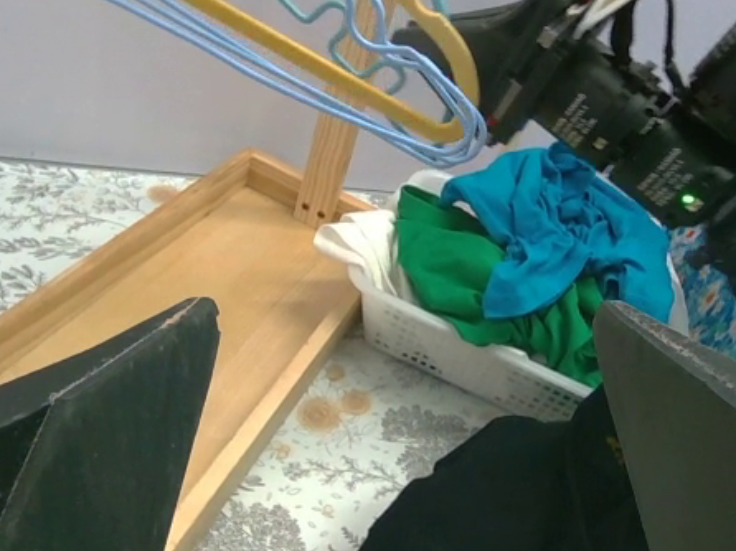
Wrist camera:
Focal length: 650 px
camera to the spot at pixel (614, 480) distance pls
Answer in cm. The spot at pixel (614, 480) has a depth from the camera of 50.4 centimetres.
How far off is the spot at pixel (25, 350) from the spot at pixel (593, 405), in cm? The real-world distance between the spot at pixel (593, 405) and the spot at pixel (25, 350) is approximately 47.9 centimetres.
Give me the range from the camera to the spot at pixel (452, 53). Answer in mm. The range from the camera to the spot at pixel (452, 53) is 356 millimetres.
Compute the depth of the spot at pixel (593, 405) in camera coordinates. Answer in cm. The z-distance from the camera to the spot at pixel (593, 405) is 50.4 centimetres.
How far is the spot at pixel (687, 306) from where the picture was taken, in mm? The depth of the spot at pixel (687, 306) is 711 millimetres.
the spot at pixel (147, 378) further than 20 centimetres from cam no
